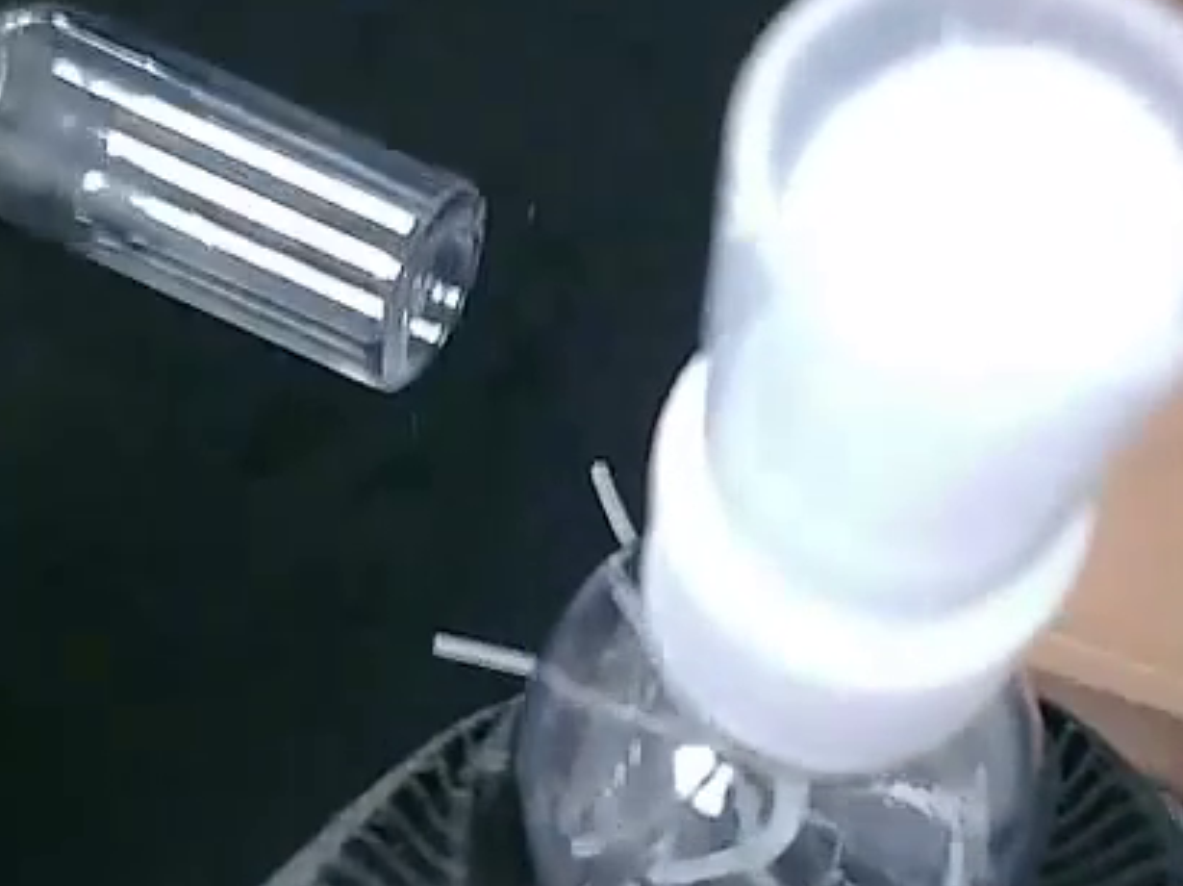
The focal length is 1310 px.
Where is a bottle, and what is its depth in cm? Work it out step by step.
Pixel: (209, 189)
Endpoints: (126, 273), (215, 69)
Apparent span = sqrt((215 - 126)^2 + (273 - 69)^2) = 223 px
Actual span ≈ 4.2 cm
Distance from the camera = focal length * actual span / apparent span = 1310 * 4.2 / 223 = 24.7 cm
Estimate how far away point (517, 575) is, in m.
0.243
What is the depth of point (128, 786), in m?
0.223
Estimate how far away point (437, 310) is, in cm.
25.0
